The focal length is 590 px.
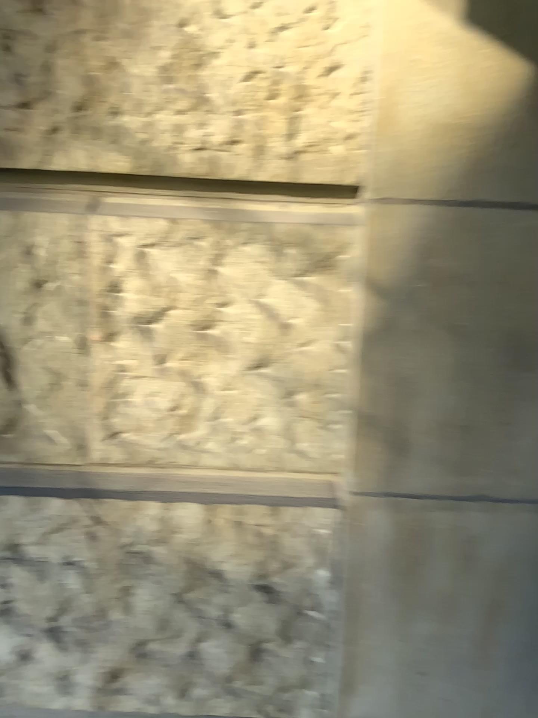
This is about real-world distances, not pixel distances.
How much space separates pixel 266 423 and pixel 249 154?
18.3 inches

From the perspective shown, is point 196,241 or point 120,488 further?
point 120,488

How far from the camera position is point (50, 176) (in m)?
1.06

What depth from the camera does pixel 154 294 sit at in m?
1.03

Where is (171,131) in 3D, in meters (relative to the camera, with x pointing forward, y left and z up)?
(0.99, 0.16, 0.37)

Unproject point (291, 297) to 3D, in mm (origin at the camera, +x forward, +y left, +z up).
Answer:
(1036, -41, 94)

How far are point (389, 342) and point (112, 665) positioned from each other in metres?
0.82

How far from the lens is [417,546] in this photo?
1073 mm

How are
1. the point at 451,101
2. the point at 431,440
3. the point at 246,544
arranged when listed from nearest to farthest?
the point at 451,101
the point at 431,440
the point at 246,544

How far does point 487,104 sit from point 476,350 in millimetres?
398

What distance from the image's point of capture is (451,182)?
3.16 feet

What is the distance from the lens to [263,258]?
1.02m

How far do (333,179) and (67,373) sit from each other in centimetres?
57

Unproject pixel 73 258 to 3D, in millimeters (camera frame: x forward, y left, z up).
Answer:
(1016, 334, 159)

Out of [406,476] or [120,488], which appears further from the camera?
[120,488]

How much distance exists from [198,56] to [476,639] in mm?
1139

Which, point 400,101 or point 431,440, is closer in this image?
point 400,101

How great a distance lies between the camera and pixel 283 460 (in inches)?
42.5

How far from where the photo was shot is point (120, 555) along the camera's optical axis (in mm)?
1117

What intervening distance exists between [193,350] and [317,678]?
68cm

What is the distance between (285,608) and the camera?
113 cm

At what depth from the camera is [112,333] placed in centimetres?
104

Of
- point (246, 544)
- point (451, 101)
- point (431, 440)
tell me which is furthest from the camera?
point (246, 544)
